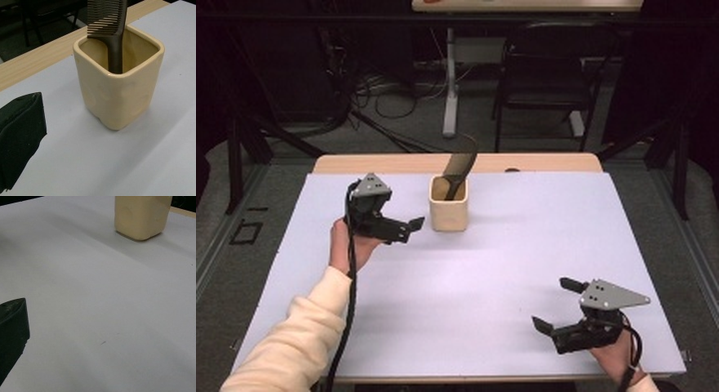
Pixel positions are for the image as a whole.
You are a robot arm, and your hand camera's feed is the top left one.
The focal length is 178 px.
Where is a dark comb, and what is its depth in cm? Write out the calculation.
Location: (107, 24)
Edge pixels: (87, 36), (122, 36)
Apparent size = 122 - 87 = 35 px
Real size ≈ 4.2 cm
Depth = focal length × real size / apparent size = 178 × 4.2 / 35 = 21.4 cm
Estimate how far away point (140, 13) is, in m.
0.511
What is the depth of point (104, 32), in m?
0.210
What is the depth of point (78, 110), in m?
0.271
